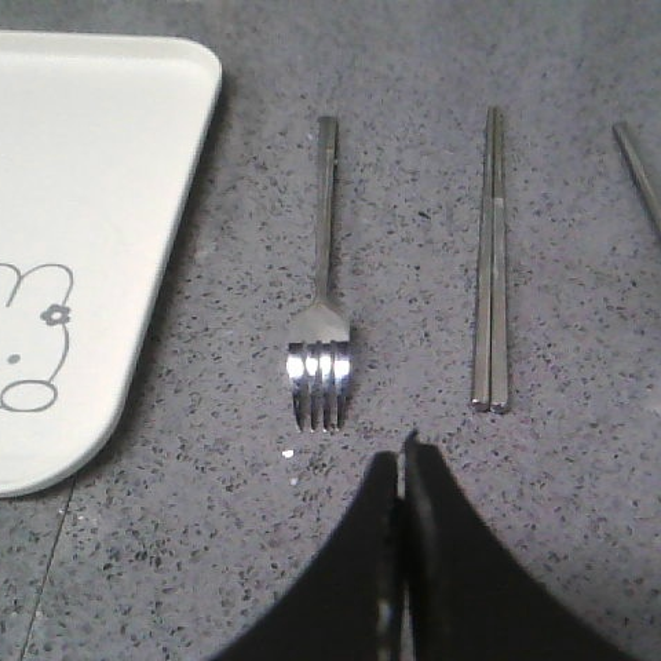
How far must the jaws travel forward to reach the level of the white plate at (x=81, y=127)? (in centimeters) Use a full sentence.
The fingertips would draw level with the white plate at (x=81, y=127) after a forward move of 26.0cm.
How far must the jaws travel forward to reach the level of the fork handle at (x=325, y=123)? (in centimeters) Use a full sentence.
The fingertips would draw level with the fork handle at (x=325, y=123) after a forward move of 27.0cm.
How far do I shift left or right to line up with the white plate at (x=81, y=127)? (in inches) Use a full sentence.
The TCP must translate sideways to align with the white plate at (x=81, y=127), by 6.4in to the left.
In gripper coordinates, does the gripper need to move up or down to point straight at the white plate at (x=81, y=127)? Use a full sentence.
In the gripper frame, the vertical direction toward the white plate at (x=81, y=127) is up.
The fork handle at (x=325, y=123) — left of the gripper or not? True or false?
True.
